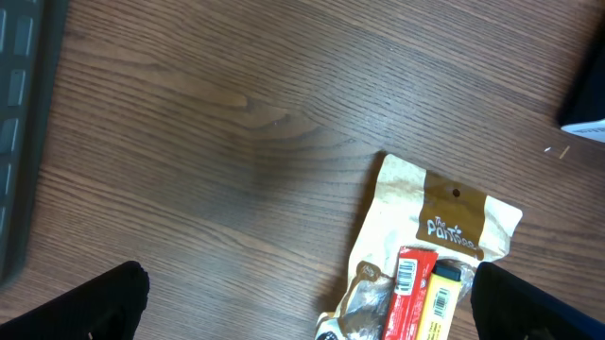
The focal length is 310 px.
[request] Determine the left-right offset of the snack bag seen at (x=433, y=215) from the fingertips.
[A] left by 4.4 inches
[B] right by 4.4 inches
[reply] [B]
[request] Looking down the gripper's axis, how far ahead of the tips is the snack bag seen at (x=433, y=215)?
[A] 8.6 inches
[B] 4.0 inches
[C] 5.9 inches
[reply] [C]
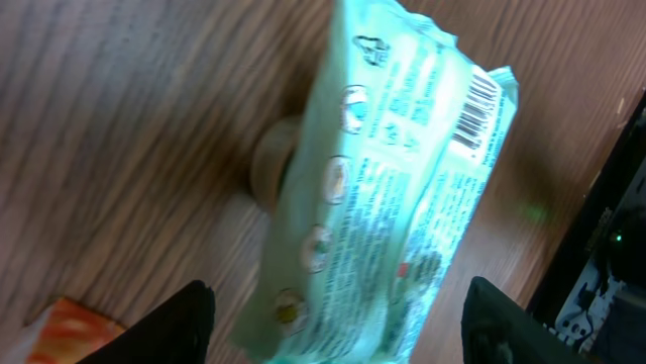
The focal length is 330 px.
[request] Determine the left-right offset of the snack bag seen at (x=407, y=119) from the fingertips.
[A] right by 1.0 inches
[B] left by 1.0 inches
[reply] [A]
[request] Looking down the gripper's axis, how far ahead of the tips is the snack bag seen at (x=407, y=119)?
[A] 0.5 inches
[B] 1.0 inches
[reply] [B]
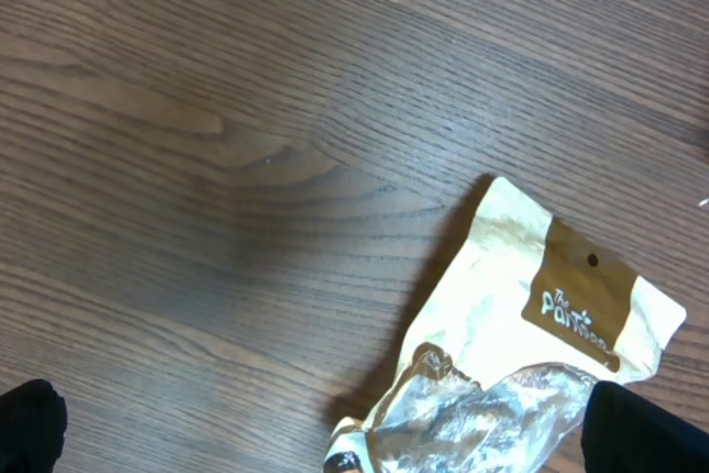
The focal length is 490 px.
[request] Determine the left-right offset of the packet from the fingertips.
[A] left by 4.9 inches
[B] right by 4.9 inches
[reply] [B]
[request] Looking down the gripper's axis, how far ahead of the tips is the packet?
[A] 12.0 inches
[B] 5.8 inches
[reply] [B]
